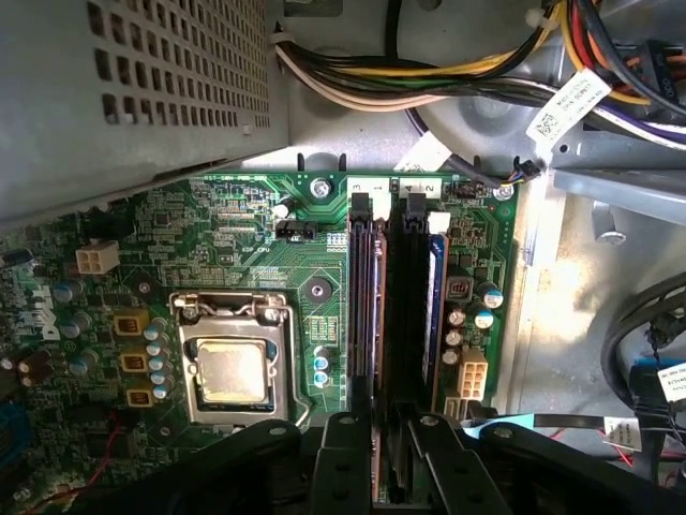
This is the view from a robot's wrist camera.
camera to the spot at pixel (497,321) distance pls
approximately 7.3 in

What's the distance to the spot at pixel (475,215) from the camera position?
approximately 6.7 in

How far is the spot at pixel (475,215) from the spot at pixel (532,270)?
approximately 1.8 in

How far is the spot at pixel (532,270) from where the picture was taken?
approximately 7.6 in

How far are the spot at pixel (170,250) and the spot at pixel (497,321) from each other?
approximately 5.7 in

